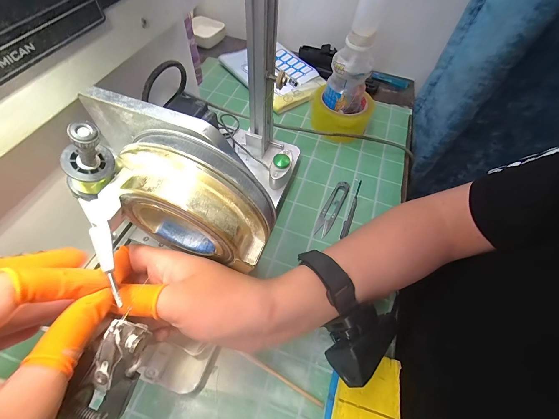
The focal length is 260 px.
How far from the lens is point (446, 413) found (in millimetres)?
327

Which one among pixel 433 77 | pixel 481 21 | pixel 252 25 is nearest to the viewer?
pixel 252 25

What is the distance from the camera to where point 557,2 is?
1.036 feet

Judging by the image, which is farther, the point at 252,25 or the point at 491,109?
the point at 491,109

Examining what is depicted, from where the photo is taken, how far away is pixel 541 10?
1.062 feet

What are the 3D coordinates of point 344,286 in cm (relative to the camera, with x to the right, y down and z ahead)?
(5.5, 6.5, 22.1)

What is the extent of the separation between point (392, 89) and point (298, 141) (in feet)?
0.810

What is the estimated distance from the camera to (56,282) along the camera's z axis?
0.466 ft

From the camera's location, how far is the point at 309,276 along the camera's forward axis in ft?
0.722

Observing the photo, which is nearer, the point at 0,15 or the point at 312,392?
the point at 0,15

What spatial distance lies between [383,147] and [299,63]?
266 mm

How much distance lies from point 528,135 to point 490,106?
9.7cm

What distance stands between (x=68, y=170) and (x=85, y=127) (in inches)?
1.38

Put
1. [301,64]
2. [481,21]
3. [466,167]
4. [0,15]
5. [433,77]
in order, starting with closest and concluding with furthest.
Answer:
1. [0,15]
2. [481,21]
3. [433,77]
4. [301,64]
5. [466,167]

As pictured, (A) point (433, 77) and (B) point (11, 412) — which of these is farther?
(A) point (433, 77)

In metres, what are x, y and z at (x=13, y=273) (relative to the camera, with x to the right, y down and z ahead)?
(-0.131, 0.032, 0.128)

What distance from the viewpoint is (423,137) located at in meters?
0.556

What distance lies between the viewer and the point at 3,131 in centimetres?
15.4

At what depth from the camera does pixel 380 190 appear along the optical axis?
40.5 centimetres

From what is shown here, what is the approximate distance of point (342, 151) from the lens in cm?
43.8

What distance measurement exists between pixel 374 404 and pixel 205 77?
59.9 cm

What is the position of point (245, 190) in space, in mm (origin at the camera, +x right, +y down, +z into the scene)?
(-22, -12, 163)

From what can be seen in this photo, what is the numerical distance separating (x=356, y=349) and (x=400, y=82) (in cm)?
54.5
